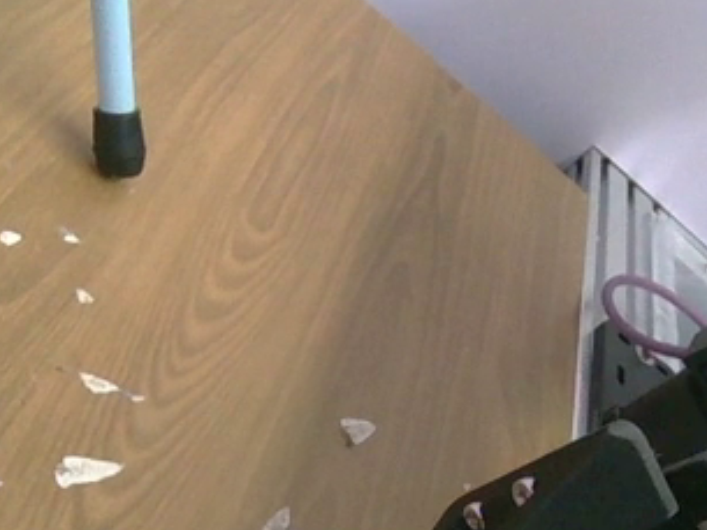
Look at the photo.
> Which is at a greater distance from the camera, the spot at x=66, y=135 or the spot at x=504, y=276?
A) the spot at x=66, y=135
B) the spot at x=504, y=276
B)
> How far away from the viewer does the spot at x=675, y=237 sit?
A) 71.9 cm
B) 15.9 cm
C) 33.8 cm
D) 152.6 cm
A)
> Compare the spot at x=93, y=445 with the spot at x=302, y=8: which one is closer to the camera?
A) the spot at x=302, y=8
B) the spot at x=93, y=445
B)
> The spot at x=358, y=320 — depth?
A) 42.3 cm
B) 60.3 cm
A)
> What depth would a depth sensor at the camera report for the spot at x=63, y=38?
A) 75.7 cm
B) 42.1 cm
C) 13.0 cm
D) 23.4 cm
B)
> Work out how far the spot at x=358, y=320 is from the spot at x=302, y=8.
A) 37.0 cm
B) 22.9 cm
B)
